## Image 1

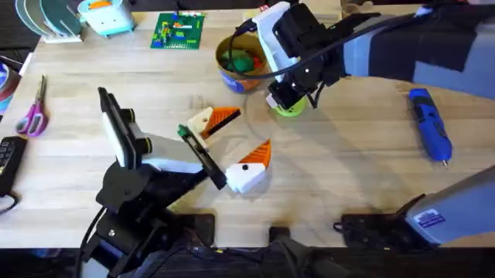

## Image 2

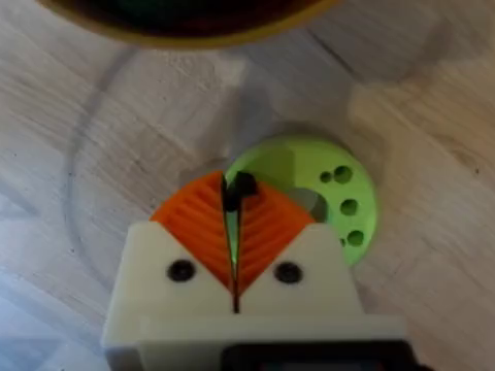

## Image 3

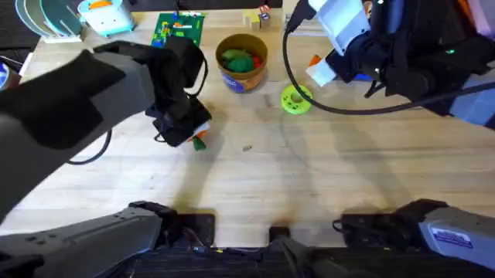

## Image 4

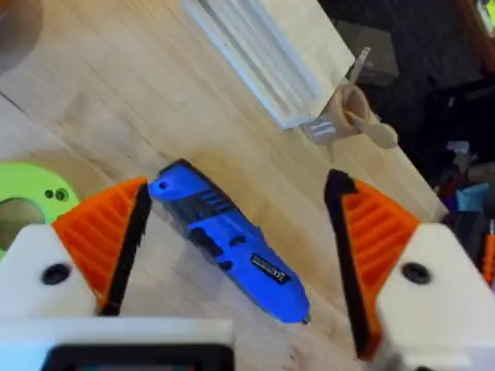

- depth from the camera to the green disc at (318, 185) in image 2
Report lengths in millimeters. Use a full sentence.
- Relative to the camera, the green disc at (318, 185) in image 2 sits at a depth of 206 mm.
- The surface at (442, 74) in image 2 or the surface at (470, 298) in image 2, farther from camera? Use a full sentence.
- Of the surface at (442, 74) in image 2 and the surface at (470, 298) in image 2, the one farther from the camera is the surface at (470, 298) in image 2.
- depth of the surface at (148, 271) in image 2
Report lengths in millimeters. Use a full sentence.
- The surface at (148, 271) in image 2 lies at roughly 141 mm from the camera.
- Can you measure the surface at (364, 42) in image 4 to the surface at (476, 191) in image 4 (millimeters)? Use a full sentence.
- Measured in 3D, the distance from the surface at (364, 42) in image 4 to the surface at (476, 191) in image 4 is 841 mm.
